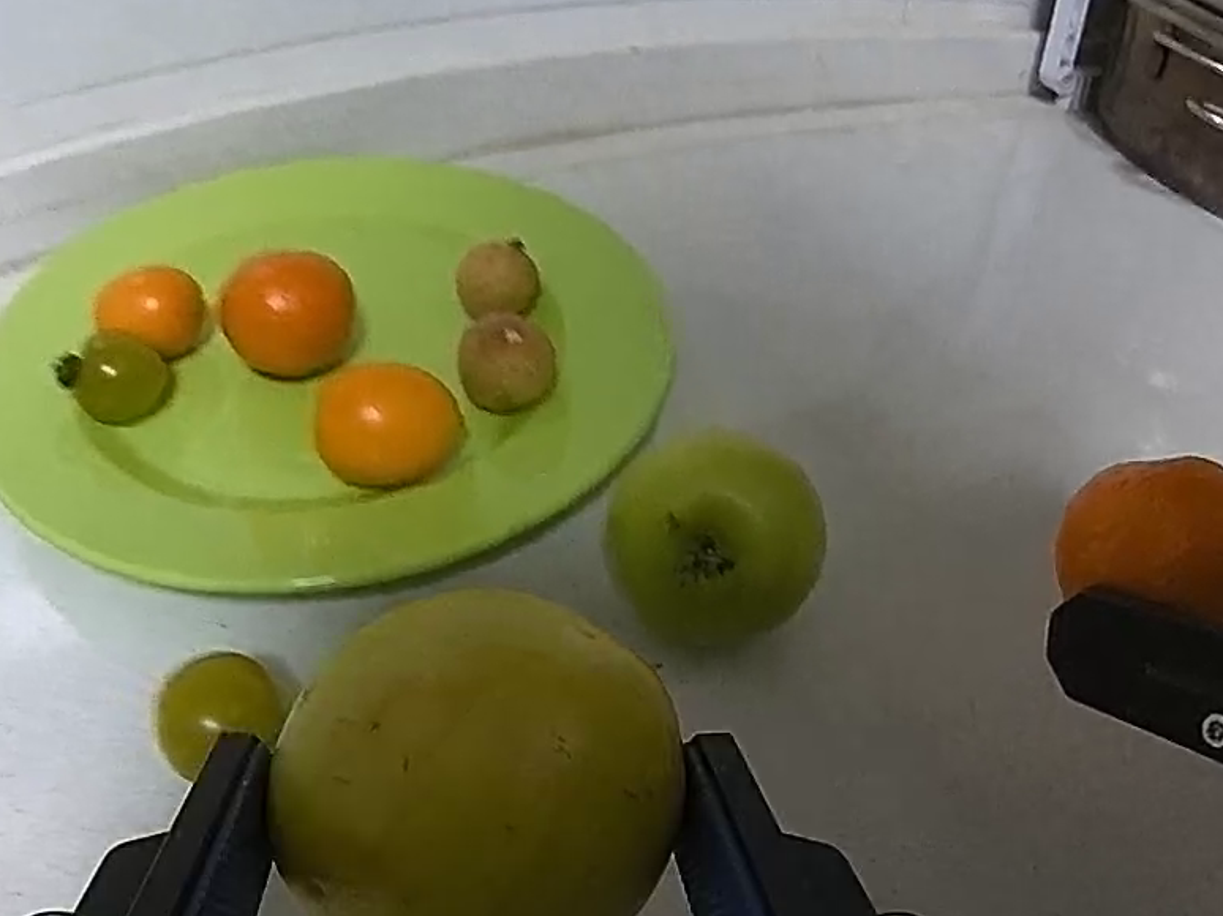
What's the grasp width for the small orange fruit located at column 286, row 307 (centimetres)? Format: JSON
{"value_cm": 3.9}
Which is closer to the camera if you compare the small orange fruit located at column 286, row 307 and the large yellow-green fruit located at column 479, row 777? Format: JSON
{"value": "large yellow-green fruit"}
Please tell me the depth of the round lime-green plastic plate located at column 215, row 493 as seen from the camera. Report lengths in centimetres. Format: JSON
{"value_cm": 25.6}
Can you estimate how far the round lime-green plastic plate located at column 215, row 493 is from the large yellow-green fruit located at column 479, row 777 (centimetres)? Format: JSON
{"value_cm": 17.7}
